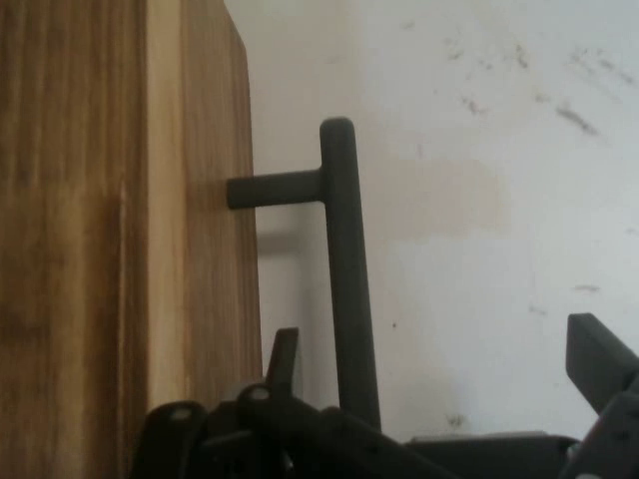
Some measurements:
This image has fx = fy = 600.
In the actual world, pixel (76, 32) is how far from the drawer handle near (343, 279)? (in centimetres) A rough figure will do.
13

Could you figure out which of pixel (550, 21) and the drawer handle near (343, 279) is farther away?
pixel (550, 21)

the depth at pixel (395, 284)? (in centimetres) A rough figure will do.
30

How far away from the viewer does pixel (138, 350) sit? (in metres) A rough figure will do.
0.17

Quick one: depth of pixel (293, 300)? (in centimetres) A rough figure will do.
30

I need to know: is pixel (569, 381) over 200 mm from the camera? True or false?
true

